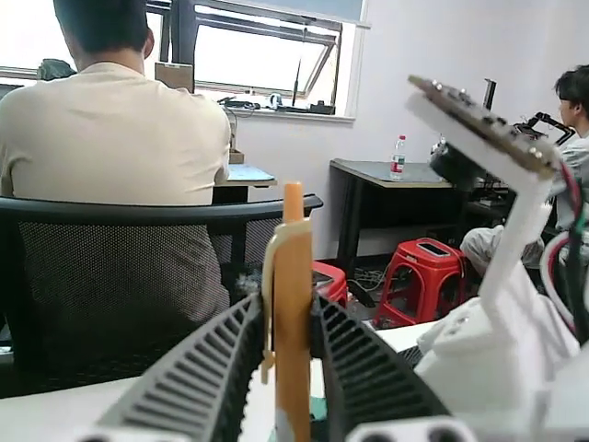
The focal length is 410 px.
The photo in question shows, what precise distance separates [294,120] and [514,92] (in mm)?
1552

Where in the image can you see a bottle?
(398, 154)

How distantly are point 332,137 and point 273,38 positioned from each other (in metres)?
0.65

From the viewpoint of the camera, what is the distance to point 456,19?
2526 mm

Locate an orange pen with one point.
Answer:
(293, 267)

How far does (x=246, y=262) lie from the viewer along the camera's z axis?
718 millimetres

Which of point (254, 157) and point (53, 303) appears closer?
point (53, 303)

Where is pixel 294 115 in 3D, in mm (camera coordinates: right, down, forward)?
(-4, -628, 2402)

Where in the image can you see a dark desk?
(386, 170)

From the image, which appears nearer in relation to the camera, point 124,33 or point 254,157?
point 124,33

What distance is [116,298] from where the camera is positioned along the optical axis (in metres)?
0.65

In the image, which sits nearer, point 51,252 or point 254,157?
point 51,252

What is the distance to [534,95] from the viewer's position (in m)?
2.85

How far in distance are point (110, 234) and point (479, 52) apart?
8.924ft

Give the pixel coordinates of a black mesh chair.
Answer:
(101, 267)

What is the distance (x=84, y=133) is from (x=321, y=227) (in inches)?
79.54

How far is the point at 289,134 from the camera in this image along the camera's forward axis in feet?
7.97

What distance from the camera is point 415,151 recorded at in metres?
2.71

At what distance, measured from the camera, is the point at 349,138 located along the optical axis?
100.36 inches

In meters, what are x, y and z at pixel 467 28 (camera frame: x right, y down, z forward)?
(1.058, -1.204, 2.564)

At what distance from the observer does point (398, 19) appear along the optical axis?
95.19 inches
